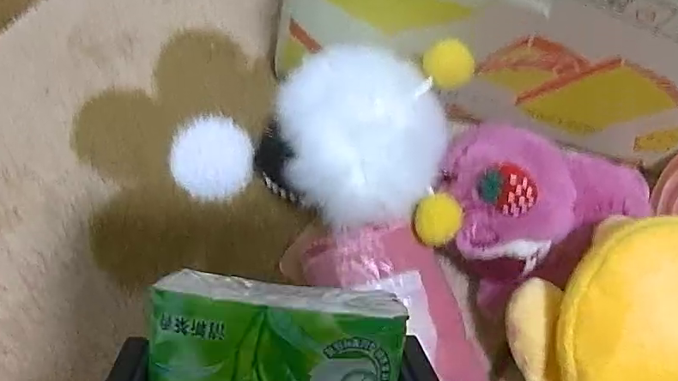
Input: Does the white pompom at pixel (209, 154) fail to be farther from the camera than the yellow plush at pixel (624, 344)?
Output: No.
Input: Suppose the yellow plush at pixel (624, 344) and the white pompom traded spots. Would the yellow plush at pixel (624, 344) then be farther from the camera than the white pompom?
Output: Yes.
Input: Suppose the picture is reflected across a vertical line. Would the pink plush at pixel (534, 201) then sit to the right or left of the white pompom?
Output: Left.
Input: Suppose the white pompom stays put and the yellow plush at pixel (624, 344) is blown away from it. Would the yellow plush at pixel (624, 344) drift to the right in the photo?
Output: Yes.
